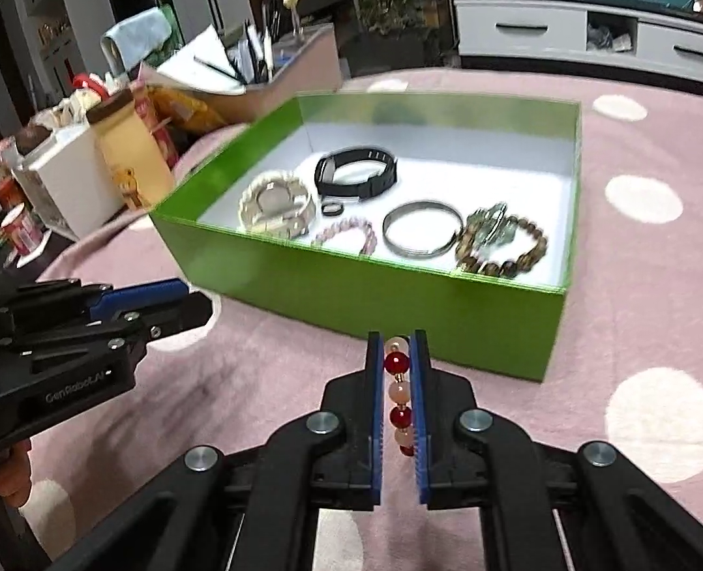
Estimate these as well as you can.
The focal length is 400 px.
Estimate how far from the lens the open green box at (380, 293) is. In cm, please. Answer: It's 19.5cm away.
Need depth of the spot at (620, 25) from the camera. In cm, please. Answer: I'd estimate 119.9cm.
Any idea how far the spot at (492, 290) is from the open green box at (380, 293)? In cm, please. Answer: It comes to 5.7cm.
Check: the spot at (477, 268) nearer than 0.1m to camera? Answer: no
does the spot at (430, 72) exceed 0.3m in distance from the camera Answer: yes
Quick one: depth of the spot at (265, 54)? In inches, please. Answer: Somewhere near 18.7in.
